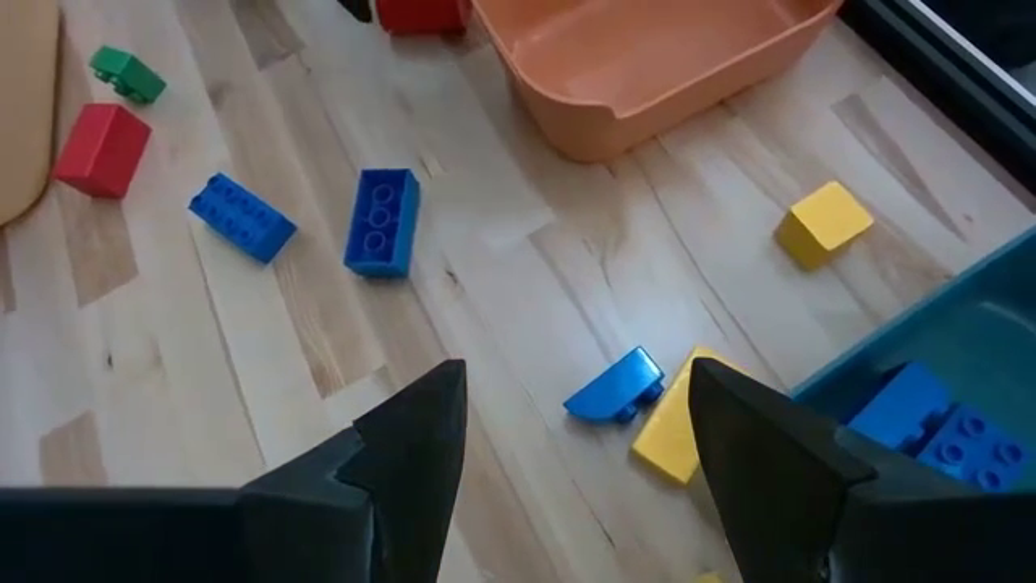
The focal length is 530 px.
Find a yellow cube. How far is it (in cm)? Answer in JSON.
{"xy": [829, 219], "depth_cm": 26.6}
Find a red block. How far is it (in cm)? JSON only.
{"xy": [102, 153], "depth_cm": 36.2}
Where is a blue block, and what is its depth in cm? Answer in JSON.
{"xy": [250, 224], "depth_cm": 33.3}
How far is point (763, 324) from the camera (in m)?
0.284
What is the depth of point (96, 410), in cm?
32.9
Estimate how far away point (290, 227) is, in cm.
34.3
